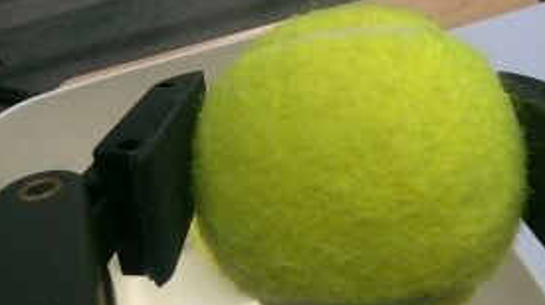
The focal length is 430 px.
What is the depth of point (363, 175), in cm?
7.4
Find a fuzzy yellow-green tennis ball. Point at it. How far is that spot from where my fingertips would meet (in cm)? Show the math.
Where the fingertips would meet: at (339, 119), depth ≈ 10.8 cm
Fuzzy yellow-green tennis ball: at (359, 163), depth ≈ 7.4 cm
Forward = object depth − fingertip depth = 7.4 − 10.8 = -3.4 cm
Right of the fingertips ≈ 0.2 cm
Down from the fingertips ≈ 0.9 cm
Distance = √(forward² + right² + down²) = √((-3.4)² + 0.2² + 0.9²) = 3.5 cm
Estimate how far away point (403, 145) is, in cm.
7.4
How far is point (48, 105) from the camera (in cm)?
19.1
